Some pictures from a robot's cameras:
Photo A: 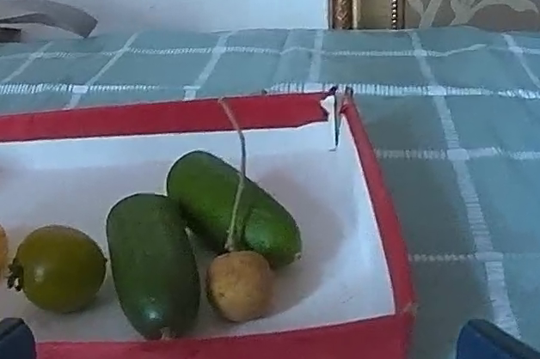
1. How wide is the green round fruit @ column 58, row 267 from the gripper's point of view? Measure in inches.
1.5 inches.
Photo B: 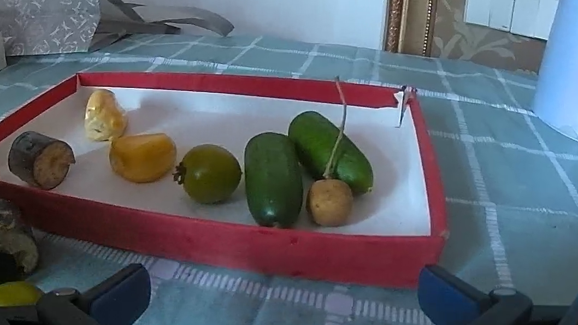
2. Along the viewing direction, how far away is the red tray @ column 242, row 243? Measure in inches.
7.1 inches.
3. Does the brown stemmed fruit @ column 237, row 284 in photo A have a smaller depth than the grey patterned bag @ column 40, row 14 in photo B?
Yep.
